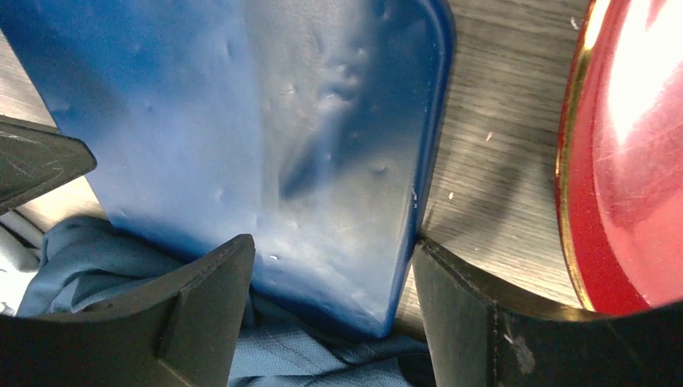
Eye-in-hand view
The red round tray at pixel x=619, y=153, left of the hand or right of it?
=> Right
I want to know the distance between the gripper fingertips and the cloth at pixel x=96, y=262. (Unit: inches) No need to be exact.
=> 6 inches
